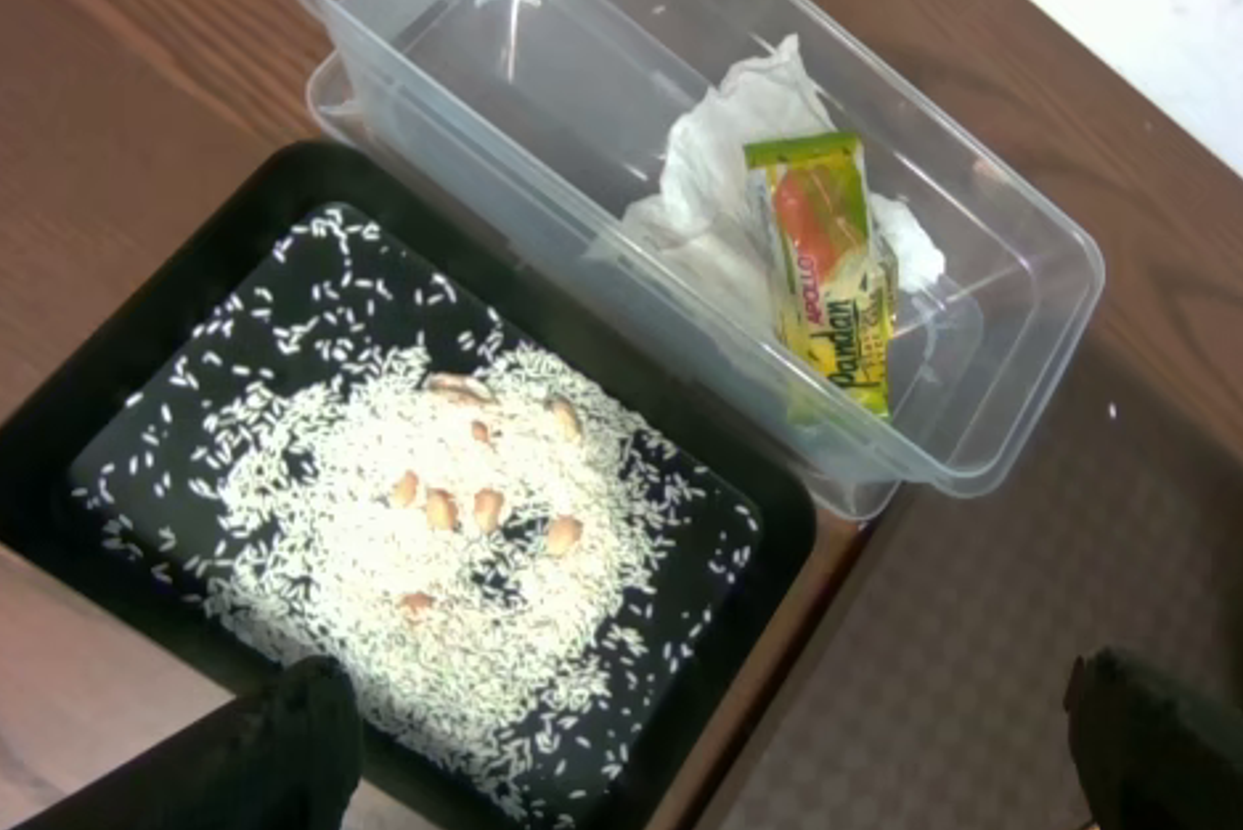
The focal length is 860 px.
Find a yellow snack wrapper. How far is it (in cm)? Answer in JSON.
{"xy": [836, 263], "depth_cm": 39.5}
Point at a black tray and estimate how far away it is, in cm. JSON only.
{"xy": [75, 428], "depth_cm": 32.9}
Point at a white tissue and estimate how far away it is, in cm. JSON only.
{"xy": [693, 224], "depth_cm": 40.4}
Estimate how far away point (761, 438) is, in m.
0.41
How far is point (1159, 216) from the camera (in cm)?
51.8
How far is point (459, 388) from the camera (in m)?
0.38
